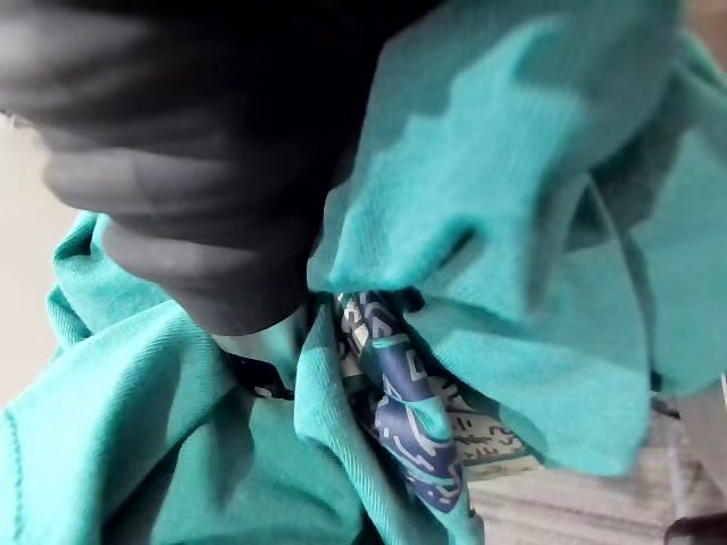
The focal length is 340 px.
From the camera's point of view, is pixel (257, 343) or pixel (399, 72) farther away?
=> Pixel (257, 343).
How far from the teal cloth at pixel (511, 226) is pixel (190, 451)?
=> 3.2 inches.
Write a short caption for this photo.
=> A dark, ribbed object presses close to a bunched-up teal garment with some patterned fabric showing in its folds.
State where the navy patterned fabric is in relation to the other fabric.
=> The navy patterned fabric is tucked between folds of the teal cloth.
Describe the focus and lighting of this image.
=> The image is somewhat soft and blurry, with bright light on parts of the fabric and deep shadow at the top.
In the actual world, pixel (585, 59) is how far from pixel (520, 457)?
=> 3.4 inches.
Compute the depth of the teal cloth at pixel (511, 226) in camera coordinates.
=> 2.0 inches.
